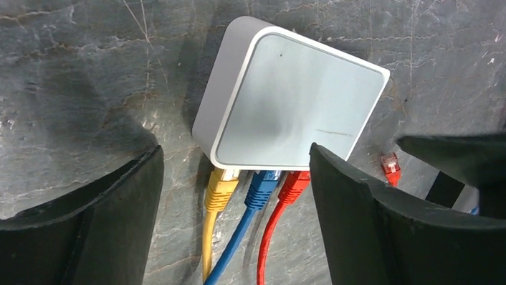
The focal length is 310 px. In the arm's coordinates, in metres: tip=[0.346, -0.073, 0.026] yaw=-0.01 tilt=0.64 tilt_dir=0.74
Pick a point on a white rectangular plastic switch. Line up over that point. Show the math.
White rectangular plastic switch: at (293, 91)
Going straight down, the gripper lands at: (236, 152)
Error right in the picture: about 0.029 m
Error up in the picture: about 0.027 m
Picture right, in the arm's axes = (cos(yaw), sin(yaw)) = (cos(-0.01), sin(-0.01)) = (1.000, -0.010)
Picture up, in the arm's axes = (-sin(yaw), cos(yaw)) = (0.010, 1.000)
Move = error right * picture right + error up * picture up = 0.029 * (1.000, -0.010) + 0.027 * (0.010, 1.000) = (0.029, 0.027) m
Target = tip + move = (0.346, -0.073) + (0.029, 0.027) = (0.375, -0.046) m
Distance to move = sqrt(0.029^2 + 0.027^2) = 0.040 m
Lined up to begin with (within 0.02 m)? 0.040 >= 0.02, so no
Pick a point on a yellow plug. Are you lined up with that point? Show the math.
Yellow plug: at (223, 177)
Going straight down, the gripper lands at: (236, 152)
Error right in the picture: about -0.004 m
Error up in the picture: about -0.018 m
Picture right, in the arm's axes = (cos(yaw), sin(yaw)) = (cos(-0.01), sin(-0.01)) = (1.000, -0.010)
Picture up, in the arm's axes = (-sin(yaw), cos(yaw)) = (0.010, 1.000)
Move = error right * picture right + error up * picture up = -0.004 * (1.000, -0.010) + (-0.018) * (0.010, 1.000) = (-0.004, -0.018) m
Target = tip + move = (0.346, -0.073) + (-0.004, -0.018) = (0.342, -0.091) m
Distance to move = sqrt((-0.004)^2 + (-0.018)^2) = 0.018 m
Lined up (within 0.02 m)? 0.018 < 0.02, so yes
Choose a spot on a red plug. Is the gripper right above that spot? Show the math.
Red plug: at (390, 166)
Going straight down, the gripper lands at: (236, 152)
Error right in the picture: about 0.161 m
Error up in the picture: about -0.075 m
Picture right, in the arm's axes = (cos(yaw), sin(yaw)) = (cos(-0.01), sin(-0.01)) = (1.000, -0.010)
Picture up, in the arm's axes = (-sin(yaw), cos(yaw)) = (0.010, 1.000)
Move = error right * picture right + error up * picture up = 0.161 * (1.000, -0.010) + (-0.075) * (0.010, 1.000) = (0.160, -0.077) m
Target = tip + move = (0.346, -0.073) + (0.160, -0.077) = (0.506, -0.150) m
Distance to move = sqrt(0.160^2 + (-0.077)^2) = 0.178 m
Lined up (within 0.02 m)? 0.178 >= 0.02, so no
